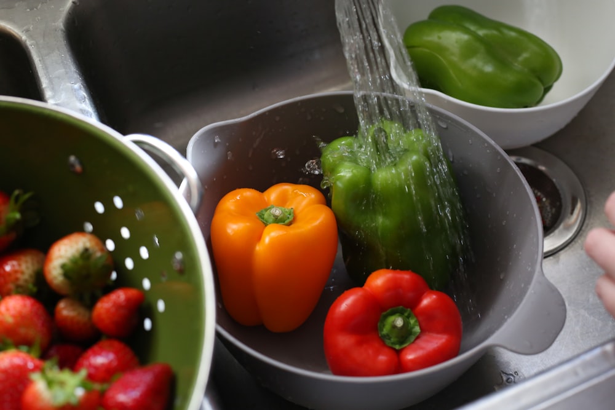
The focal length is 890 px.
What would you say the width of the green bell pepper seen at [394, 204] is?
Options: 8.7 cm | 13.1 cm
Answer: 8.7 cm
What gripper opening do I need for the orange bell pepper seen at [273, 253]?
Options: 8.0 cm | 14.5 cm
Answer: 8.0 cm
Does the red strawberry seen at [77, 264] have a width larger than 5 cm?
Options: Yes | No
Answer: No
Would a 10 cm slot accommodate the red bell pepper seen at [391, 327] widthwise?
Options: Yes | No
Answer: Yes
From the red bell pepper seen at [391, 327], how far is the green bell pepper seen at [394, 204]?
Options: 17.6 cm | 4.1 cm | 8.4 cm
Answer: 8.4 cm
